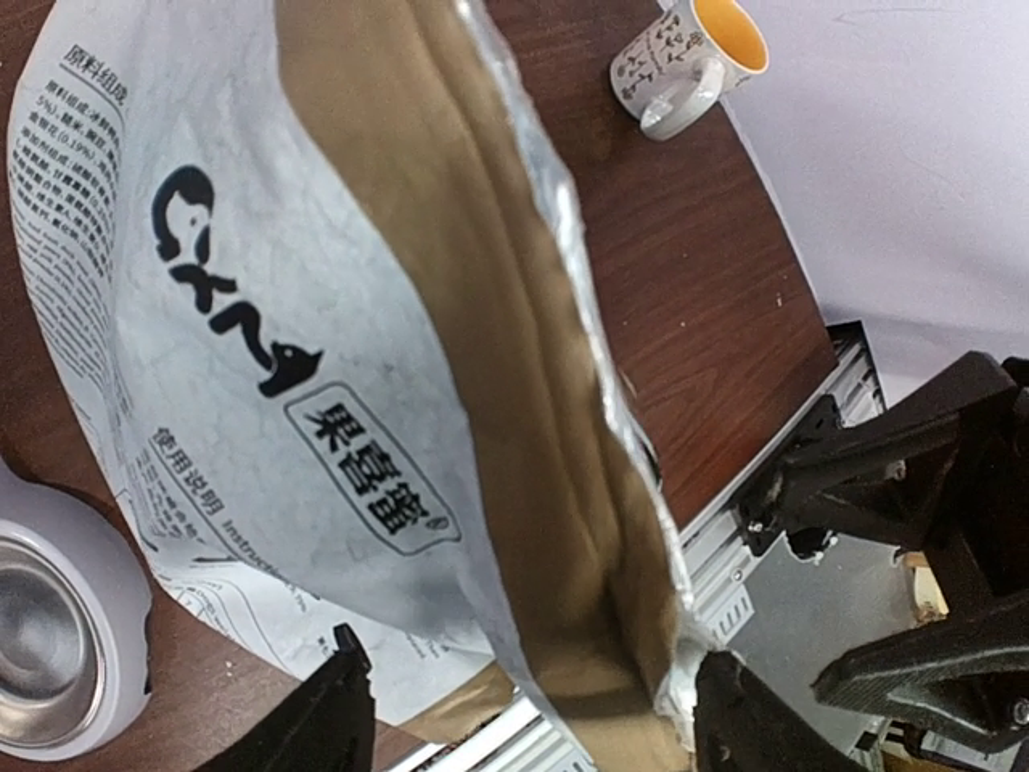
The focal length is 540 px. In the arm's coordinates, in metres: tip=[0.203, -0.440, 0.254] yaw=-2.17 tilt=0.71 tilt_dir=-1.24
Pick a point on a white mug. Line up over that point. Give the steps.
White mug: pixel (705, 47)
Where the gripper would land: (535, 682)
Offset right in the image ≈ 0.201 m
Offset up in the image ≈ 0.346 m
Image right, in the arm's axes = (cos(yaw), sin(yaw)) = (cos(-2.17), sin(-2.17)) = (-0.564, -0.826)
Image up, in the arm's axes = (-sin(yaw), cos(yaw)) = (0.826, -0.564)
Move = offset right × image right + offset up × image up = 0.201 × (-0.564, -0.826) + 0.346 × (0.826, -0.564) = (0.172, -0.361) m
Goal = tip + move = (0.203, -0.440) + (0.172, -0.361) = (0.375, -0.801) m
Distance to move = √(0.172² + (-0.361)²) = 0.400 m
Lined up before the move (within 0.02 m)? 0.400 ≥ 0.02, so no
